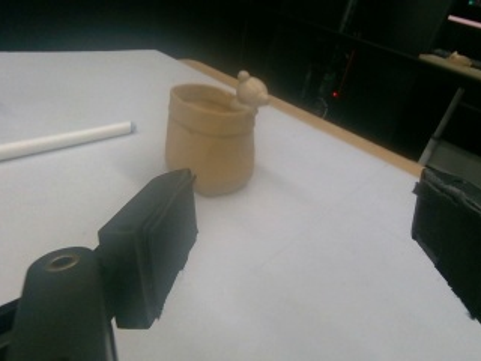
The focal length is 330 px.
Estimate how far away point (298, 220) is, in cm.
29.2
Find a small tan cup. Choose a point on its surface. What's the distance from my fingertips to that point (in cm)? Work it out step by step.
Where the fingertips would meet: pixel (304, 205), depth ≈ 11.2 cm
Small tan cup: pixel (209, 139), depth ≈ 26.3 cm
Ahead = object depth - fingertip depth = 26.3 - 11.2 = 15.1 cm
Right of the fingertips ≈ -6.4 cm
Down from the fingertips ≈ -4.2 cm
Straight-line distance = √(ahead² + right² + down²) = √(15.1² + (-6.4)² + (-4.2)²) = 16.9 cm
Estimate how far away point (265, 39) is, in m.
1.420
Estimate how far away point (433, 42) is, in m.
1.369
